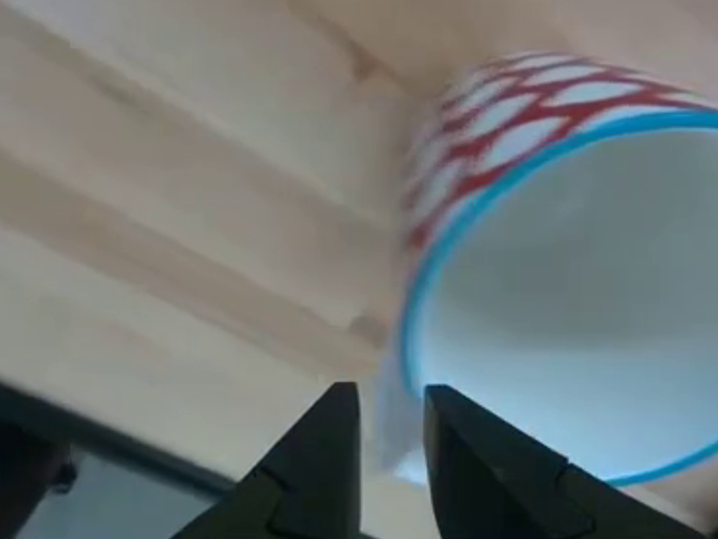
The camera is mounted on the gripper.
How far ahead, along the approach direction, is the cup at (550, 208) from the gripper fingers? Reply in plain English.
Looks like 3.6 in.
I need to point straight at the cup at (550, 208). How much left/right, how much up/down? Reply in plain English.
Approximately 2.0 in to the right and 0.6 in up.
